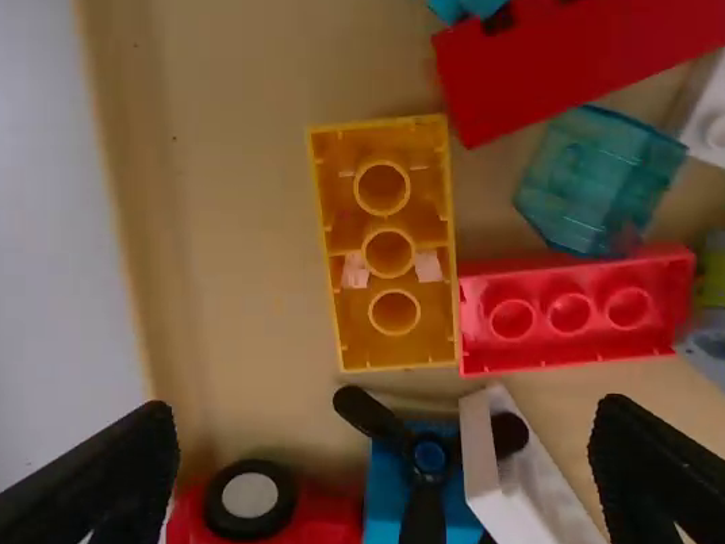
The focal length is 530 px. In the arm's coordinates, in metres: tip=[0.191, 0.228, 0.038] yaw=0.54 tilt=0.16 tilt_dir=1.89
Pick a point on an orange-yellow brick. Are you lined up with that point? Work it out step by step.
Orange-yellow brick: at (433, 233)
Going straight down, the gripper lands at: (378, 309)
Error right in the picture ≈ 0.014 m
Error up in the picture ≈ 0.022 m
Picture right, in the arm's axes = (cos(yaw), sin(yaw)) = (cos(0.54), sin(0.54)) = (0.858, 0.514)
Picture up, in the arm's axes = (-sin(yaw), cos(yaw)) = (-0.514, 0.858)
Move = error right · picture right + error up · picture up = 0.014 · (0.858, 0.514) + 0.022 · (-0.514, 0.858) = (0.001, 0.026) m
New position = tip + move = (0.191, 0.228) + (0.001, 0.026) = (0.192, 0.254) m
Length of the move = √(0.001² + 0.026²) = 0.026 m
Lined up (within 0.02 m)? 0.026 ≥ 0.02, so no
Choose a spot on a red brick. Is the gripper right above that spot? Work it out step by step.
Red brick: at (575, 314)
Going straight down, the gripper lands at: (378, 309)
Error right in the picture ≈ 0.057 m
Error up in the picture ≈ -0.006 m
Picture right, in the arm's axes = (cos(yaw), sin(yaw)) = (cos(0.54), sin(0.54)) = (0.858, 0.514)
Picture up, in the arm's axes = (-sin(yaw), cos(yaw)) = (-0.514, 0.858)
Move = error right · picture right + error up · picture up = 0.057 · (0.858, 0.514) + (-0.006) · (-0.514, 0.858) = (0.052, 0.024) m
New position = tip + move = (0.191, 0.228) + (0.052, 0.024) = (0.243, 0.252) m
Length of the move = √(0.052² + 0.024²) = 0.057 m
Lined up (within 0.02 m)? 0.057 ≥ 0.02, so no
